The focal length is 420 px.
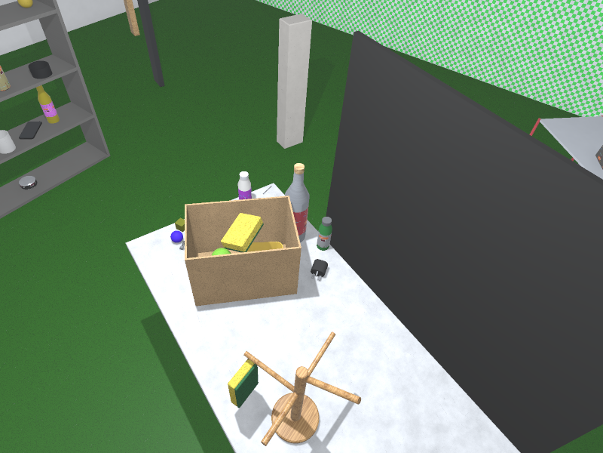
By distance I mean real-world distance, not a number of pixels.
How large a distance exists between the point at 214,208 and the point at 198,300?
10.63 inches

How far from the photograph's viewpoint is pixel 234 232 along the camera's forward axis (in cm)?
115.8

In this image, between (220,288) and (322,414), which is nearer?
(322,414)

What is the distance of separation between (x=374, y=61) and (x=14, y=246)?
194.7 centimetres

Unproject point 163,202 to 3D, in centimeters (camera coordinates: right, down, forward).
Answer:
(-77.9, -13.4, 236.9)

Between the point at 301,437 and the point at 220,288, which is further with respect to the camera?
the point at 220,288

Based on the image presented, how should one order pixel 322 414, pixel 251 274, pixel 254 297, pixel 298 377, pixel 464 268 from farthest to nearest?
pixel 464 268, pixel 254 297, pixel 251 274, pixel 322 414, pixel 298 377

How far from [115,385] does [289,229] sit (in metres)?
1.03

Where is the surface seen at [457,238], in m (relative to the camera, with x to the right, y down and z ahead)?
(0.495, 0.037, 1.331)

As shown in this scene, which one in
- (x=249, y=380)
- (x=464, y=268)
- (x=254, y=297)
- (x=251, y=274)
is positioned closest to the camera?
(x=249, y=380)

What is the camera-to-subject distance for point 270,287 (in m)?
1.22

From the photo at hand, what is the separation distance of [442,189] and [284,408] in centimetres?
81.2

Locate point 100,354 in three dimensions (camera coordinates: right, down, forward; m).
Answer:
(-0.844, 0.537, 1.757)

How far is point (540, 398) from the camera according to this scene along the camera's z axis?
1.30 m

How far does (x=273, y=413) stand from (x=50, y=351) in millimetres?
1229

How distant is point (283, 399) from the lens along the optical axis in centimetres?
104.1

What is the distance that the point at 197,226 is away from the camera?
1252 mm

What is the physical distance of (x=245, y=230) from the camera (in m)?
1.16

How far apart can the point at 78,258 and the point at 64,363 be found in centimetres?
55.3

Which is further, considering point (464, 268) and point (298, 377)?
point (464, 268)

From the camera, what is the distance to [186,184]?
2480 mm

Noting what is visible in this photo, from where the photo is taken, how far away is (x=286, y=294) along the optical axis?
1258 mm

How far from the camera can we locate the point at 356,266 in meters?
1.94
